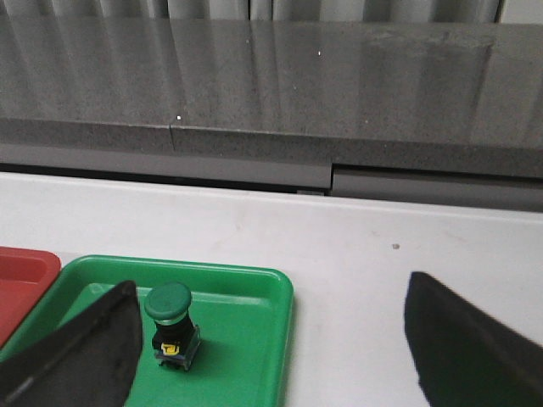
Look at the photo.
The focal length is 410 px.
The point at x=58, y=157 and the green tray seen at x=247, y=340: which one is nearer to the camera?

the green tray seen at x=247, y=340

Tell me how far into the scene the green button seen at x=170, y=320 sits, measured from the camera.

approx. 34.7 cm

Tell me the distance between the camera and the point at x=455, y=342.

approx. 8.8 cm

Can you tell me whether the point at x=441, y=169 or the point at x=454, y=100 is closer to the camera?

the point at x=441, y=169

